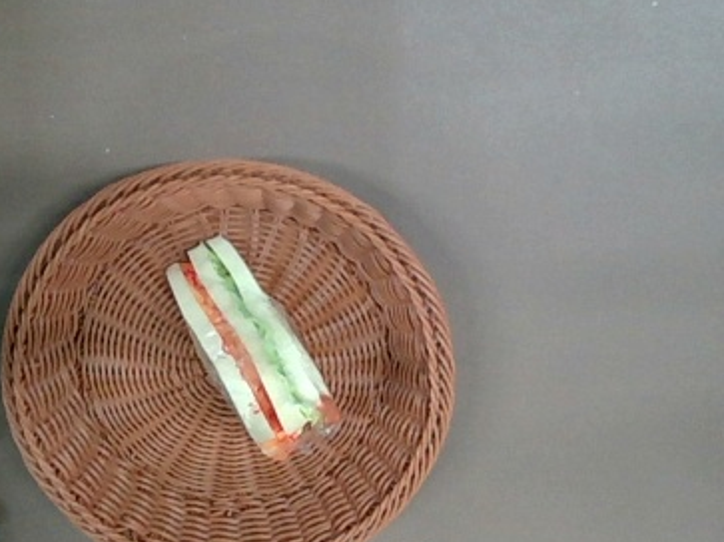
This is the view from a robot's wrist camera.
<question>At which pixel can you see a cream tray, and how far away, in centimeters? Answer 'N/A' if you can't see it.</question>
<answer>N/A</answer>
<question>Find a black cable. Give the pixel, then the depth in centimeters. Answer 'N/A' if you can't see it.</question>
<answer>N/A</answer>
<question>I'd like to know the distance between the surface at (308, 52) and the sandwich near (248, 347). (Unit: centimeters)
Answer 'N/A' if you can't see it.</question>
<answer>19.7</answer>
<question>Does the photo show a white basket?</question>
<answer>no</answer>
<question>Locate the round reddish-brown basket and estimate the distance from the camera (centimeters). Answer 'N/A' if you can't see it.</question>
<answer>(120, 429), 53.8 centimetres</answer>
